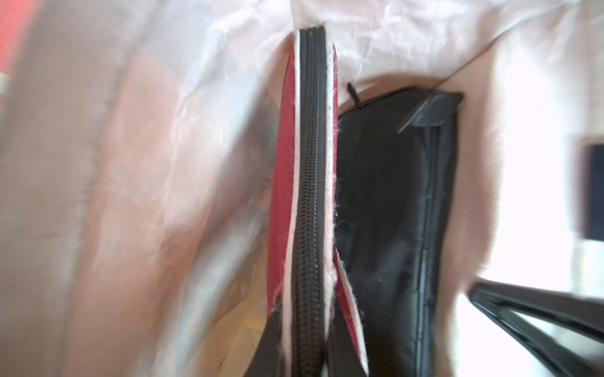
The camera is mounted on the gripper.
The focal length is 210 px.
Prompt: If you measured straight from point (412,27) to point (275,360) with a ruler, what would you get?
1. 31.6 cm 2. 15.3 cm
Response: 2

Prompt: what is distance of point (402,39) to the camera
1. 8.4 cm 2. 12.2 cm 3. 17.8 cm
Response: 2

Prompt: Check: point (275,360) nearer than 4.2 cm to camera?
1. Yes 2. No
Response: 2

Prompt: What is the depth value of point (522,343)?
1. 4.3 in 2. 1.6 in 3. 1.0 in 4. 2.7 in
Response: 1

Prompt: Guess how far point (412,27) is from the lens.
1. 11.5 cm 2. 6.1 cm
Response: 1

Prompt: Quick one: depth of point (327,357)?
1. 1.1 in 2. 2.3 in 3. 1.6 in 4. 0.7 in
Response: 2

